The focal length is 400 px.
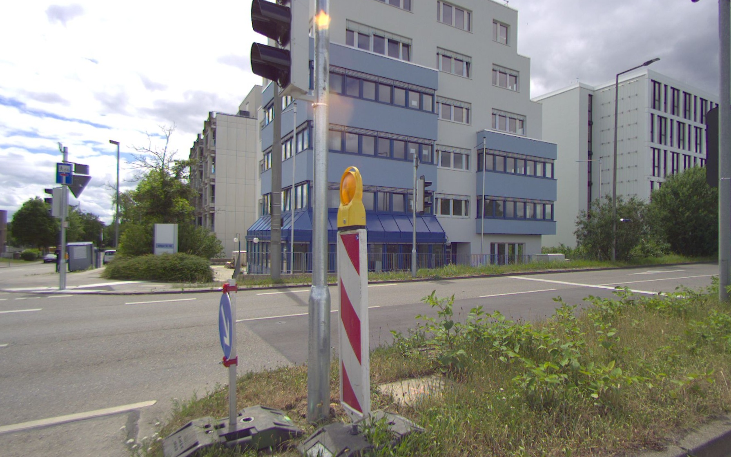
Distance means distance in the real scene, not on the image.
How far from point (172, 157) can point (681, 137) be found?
5439 cm

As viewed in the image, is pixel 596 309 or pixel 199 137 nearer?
pixel 596 309

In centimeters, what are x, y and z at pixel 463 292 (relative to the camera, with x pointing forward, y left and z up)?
(1016, -248, -156)

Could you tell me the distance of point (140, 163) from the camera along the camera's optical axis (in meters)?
19.5

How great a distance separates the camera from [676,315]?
5.56 metres

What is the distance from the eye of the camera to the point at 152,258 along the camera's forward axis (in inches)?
611

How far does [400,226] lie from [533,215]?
14.9 metres

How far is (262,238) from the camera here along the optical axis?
98.6 feet

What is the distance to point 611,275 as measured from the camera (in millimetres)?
14742

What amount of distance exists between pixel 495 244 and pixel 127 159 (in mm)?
27622

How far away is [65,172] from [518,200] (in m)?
32.2

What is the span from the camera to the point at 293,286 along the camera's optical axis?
11.6 meters

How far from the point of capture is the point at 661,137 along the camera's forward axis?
4506 centimetres

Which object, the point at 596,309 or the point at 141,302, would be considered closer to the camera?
the point at 596,309

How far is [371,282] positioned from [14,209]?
89185 millimetres

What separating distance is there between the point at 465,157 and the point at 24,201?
269 ft

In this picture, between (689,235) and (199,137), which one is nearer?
(689,235)

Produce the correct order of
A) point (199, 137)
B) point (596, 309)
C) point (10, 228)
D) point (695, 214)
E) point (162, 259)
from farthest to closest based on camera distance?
point (10, 228) → point (199, 137) → point (695, 214) → point (162, 259) → point (596, 309)

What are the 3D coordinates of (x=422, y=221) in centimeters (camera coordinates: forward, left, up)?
(2877, -412, 46)

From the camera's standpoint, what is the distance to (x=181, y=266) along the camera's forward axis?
1566cm

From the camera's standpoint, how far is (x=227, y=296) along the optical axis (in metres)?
9.48

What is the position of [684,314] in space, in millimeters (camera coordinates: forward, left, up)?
(5729, -4570, -1177)

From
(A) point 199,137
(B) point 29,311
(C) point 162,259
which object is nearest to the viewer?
(B) point 29,311
